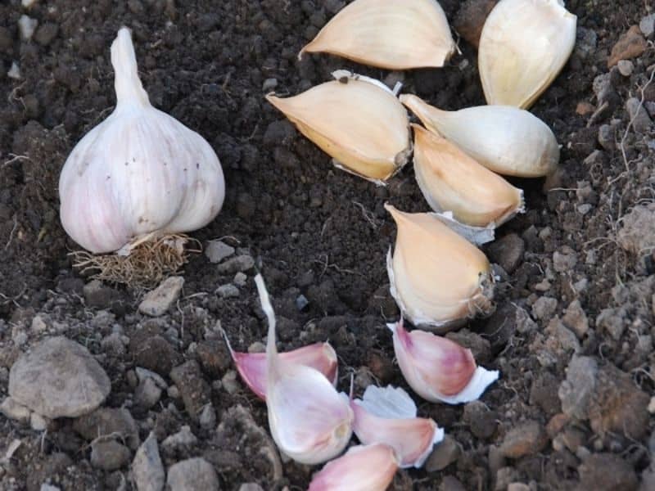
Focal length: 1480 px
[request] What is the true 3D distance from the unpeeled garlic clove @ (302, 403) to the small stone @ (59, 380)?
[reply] Around 73 millimeters.
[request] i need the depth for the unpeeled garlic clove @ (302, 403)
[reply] Around 432 millimeters.
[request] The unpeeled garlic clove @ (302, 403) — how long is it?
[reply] Around 57 millimeters.
